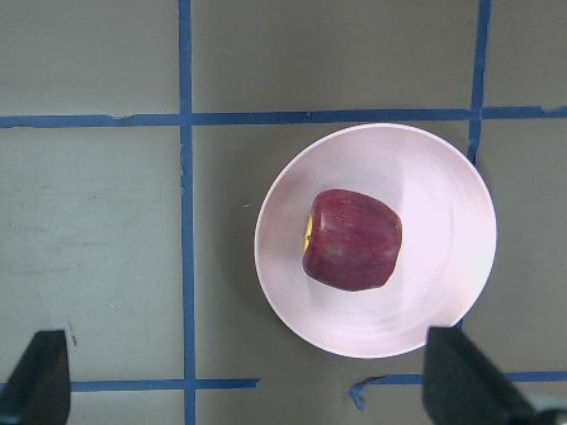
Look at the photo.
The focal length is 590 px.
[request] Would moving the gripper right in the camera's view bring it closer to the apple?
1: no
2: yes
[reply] 2: yes
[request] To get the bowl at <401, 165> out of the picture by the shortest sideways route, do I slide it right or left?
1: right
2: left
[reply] 1: right
